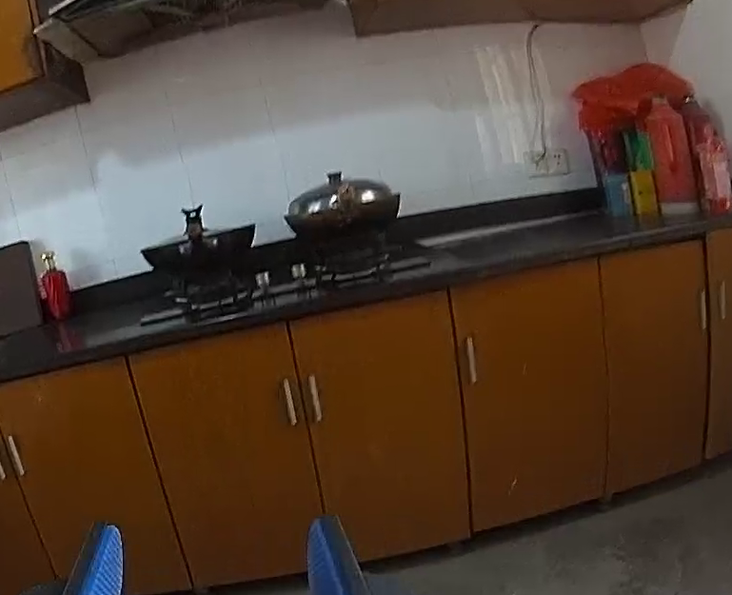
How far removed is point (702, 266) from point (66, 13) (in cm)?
178.0

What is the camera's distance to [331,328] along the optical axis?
1.313 meters

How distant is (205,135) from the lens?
1.749 m

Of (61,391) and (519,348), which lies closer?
(61,391)

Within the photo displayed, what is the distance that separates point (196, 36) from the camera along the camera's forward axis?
170.7 centimetres

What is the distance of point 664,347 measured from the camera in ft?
4.794

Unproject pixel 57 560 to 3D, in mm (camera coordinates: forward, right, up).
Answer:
(1283, -796, -692)

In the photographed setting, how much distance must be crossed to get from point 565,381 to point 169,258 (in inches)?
41.20

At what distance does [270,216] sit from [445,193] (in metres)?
0.565

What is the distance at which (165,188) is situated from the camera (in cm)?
174.7

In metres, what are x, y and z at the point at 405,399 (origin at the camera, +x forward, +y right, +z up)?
(1.365, 0.094, -0.234)

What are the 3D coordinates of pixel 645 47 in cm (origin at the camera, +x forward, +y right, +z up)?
(193.0, 112.0, 96.8)

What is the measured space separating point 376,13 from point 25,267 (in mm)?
1340

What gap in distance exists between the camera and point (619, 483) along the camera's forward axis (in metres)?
1.516

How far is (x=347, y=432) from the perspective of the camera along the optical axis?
1.355m

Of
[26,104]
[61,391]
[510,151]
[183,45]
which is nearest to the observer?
[61,391]

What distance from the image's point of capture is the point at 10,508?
123.8cm

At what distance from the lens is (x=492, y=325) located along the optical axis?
1373mm

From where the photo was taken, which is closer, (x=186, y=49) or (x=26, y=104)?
(x=26, y=104)

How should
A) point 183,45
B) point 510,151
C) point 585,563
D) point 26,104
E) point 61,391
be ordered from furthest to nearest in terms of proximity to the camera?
1. point 510,151
2. point 183,45
3. point 26,104
4. point 585,563
5. point 61,391

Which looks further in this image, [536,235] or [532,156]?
[532,156]

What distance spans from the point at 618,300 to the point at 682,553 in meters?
0.669

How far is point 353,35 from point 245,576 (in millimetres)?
1648
